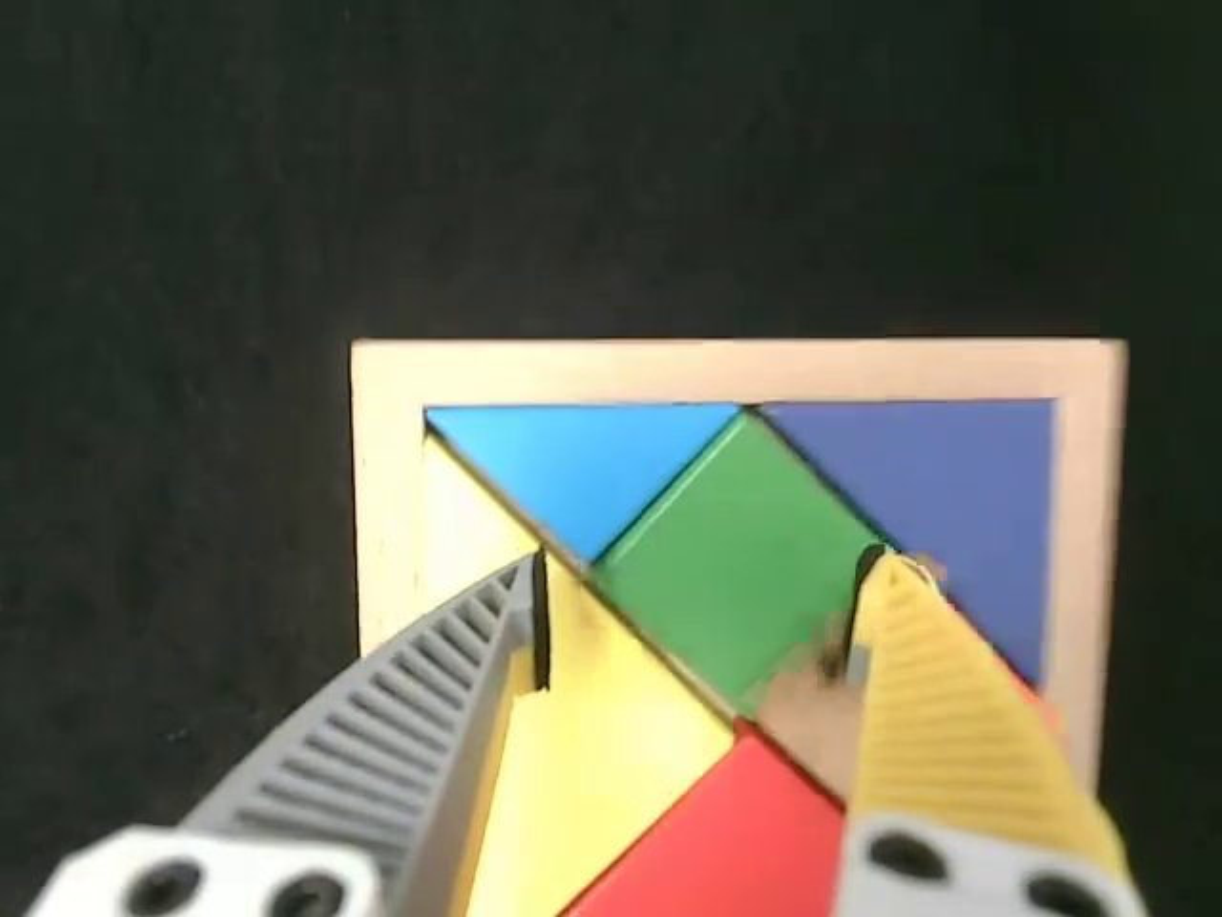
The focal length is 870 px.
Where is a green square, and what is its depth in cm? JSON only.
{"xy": [736, 564], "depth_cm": 14.0}
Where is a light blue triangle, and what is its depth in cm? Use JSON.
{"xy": [583, 469], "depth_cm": 13.8}
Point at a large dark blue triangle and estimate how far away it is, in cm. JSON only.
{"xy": [951, 476], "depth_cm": 13.6}
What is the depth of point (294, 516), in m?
0.134
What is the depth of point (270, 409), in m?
0.132
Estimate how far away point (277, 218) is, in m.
0.128
